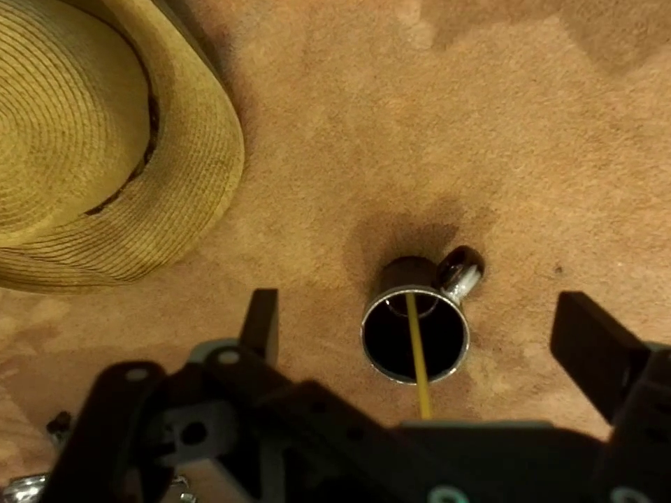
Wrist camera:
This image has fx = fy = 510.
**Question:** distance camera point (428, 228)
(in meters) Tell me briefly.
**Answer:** 0.415 m, roughly.

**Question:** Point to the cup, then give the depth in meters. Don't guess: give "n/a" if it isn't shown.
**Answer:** (405, 272), 0.382 m

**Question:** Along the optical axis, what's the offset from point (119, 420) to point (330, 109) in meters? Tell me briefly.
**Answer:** The gap is 0.304 m.

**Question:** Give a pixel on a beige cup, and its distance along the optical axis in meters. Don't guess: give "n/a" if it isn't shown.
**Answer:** n/a

